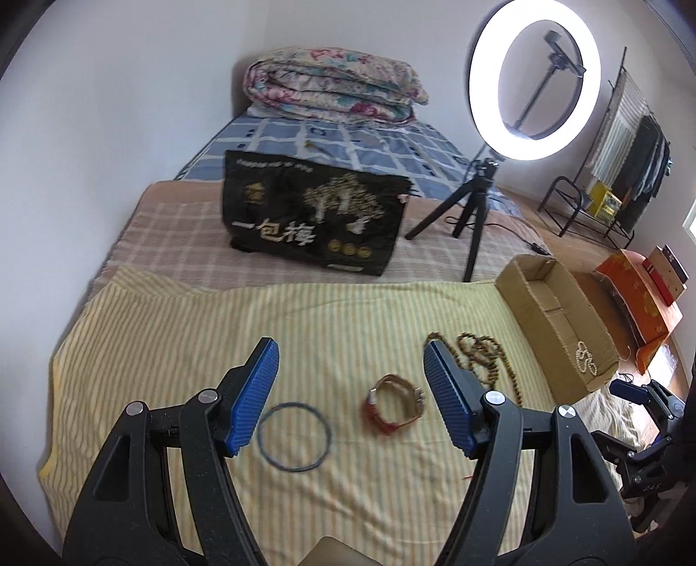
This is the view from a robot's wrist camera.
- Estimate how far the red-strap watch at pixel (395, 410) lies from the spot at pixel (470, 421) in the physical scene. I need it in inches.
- 8.3 in
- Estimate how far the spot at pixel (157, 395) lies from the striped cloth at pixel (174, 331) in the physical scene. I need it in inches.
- 3.1 in
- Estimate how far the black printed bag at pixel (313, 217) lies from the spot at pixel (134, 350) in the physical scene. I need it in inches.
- 10.8 in
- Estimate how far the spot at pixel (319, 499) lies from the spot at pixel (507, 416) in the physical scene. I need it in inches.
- 8.2 in
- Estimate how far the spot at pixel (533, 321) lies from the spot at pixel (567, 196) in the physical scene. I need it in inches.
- 77.0 in
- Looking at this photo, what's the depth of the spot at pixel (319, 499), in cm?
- 17.6 cm
